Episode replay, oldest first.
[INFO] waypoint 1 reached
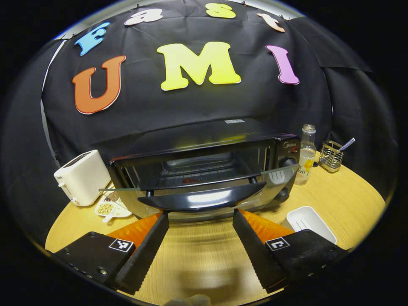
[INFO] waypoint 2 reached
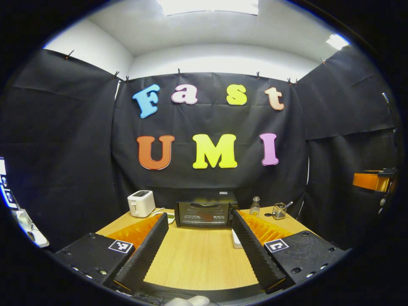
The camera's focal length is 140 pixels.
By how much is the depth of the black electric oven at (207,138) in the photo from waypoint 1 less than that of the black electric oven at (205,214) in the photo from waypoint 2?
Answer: 40.0 cm
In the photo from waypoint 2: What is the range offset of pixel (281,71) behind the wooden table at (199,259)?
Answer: Approximately 68.8 cm
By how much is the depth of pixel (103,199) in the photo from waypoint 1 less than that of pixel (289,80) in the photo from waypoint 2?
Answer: 71.0 cm
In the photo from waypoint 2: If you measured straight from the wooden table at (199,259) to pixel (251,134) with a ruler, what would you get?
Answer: Approximately 97.3 cm
